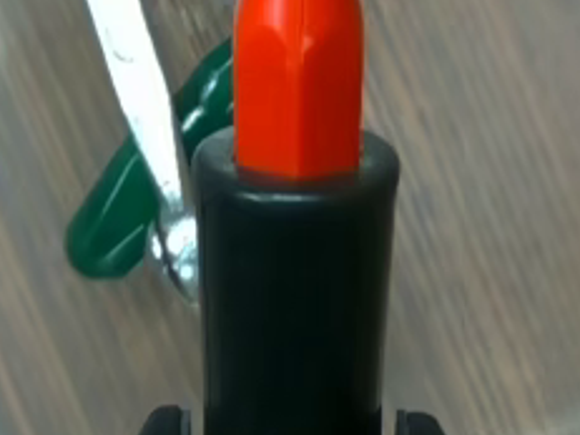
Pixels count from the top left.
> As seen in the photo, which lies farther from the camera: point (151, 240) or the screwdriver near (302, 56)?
Point (151, 240) is more distant.
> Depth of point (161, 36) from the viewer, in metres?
Roughly 0.173 metres.
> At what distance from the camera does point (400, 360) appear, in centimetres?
Close to 18.2 centimetres.
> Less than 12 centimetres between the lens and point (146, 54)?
no
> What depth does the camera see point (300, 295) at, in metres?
Depth: 0.073 metres.
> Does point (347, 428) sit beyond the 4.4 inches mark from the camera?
no
